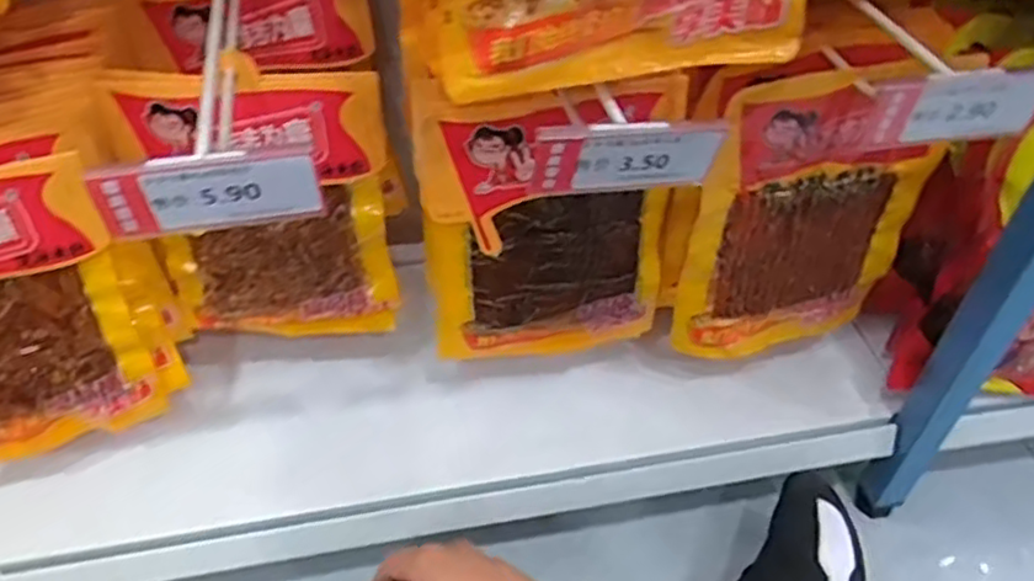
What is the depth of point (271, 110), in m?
0.55
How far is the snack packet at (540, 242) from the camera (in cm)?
58.1
